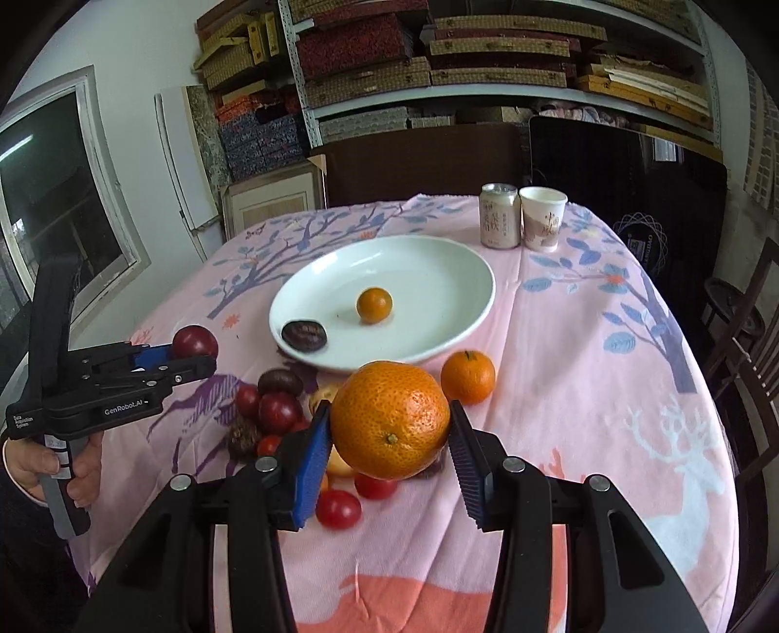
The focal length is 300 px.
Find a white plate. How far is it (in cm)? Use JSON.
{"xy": [439, 284], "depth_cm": 36.3}
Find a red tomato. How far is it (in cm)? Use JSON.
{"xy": [339, 508], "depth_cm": 16.5}
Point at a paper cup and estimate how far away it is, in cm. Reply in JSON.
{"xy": [542, 203], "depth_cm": 34.3}
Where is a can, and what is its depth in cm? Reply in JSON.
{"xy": [499, 201], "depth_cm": 37.6}
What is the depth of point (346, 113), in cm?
105.3
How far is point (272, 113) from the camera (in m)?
1.200
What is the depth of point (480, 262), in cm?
34.0
